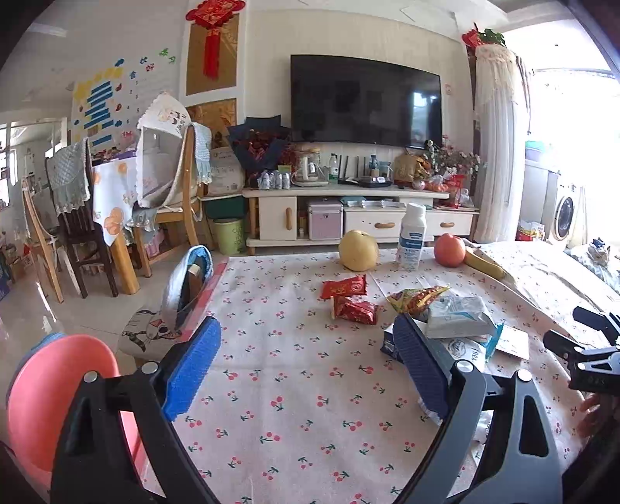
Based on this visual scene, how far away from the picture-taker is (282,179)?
4.649 feet

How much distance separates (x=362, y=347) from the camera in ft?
0.909

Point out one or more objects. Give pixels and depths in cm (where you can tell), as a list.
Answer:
- small chair (188,171): 114.7 cm
- pink bucket (50,403)
- TV cabinet (360,217): 151.2 cm
- red packets (355,308): 31.9 cm

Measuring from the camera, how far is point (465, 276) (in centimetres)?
42.4

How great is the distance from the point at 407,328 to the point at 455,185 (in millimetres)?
1855

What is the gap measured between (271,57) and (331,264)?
171.4cm

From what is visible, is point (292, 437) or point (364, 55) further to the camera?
point (364, 55)

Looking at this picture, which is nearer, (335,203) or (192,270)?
(192,270)

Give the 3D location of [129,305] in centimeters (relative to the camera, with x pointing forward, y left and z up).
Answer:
(104.6, 100.0, -29.4)

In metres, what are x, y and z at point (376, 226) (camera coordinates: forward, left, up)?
(1.539, -0.470, 0.181)

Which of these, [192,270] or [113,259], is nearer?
[192,270]

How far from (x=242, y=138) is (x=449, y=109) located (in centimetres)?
172.1

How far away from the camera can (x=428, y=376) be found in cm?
7.0

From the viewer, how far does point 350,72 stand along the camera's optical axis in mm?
1342

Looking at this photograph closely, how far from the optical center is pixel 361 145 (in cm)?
162.6

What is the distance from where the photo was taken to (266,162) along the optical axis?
1.437 m

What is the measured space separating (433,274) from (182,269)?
0.520 meters

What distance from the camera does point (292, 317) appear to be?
0.340 m
